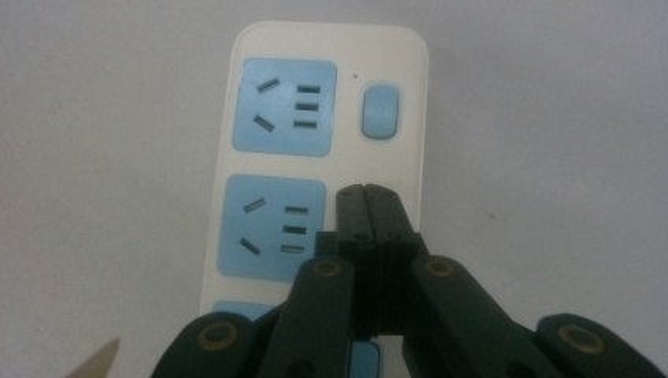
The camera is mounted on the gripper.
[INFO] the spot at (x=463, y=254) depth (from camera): 13.9 cm
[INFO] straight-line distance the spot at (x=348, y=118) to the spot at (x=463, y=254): 7.4 cm
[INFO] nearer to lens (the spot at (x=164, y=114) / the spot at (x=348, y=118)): The spot at (x=348, y=118)
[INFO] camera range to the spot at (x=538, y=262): 13.7 cm
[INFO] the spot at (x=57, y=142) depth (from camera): 15.3 cm
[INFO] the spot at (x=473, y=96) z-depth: 14.4 cm
